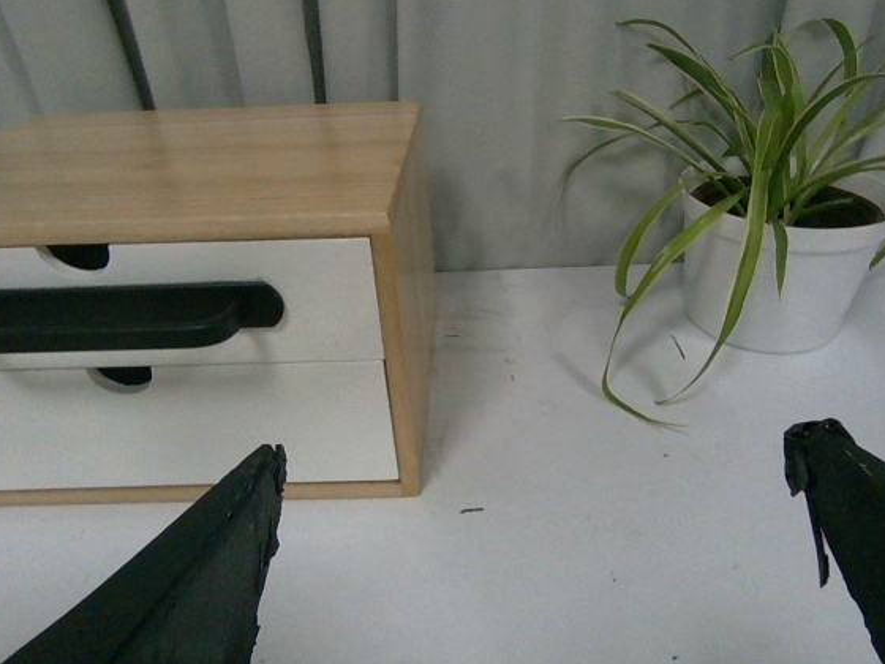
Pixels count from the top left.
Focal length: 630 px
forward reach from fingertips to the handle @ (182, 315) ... 203 millimetres.
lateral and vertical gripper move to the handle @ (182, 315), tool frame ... Left by 154 millimetres and down by 97 millimetres.
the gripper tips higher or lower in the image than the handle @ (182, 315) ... Lower.
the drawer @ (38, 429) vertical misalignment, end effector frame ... Down by 199 millimetres.
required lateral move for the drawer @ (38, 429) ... Left.
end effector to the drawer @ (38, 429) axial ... 231 millimetres.
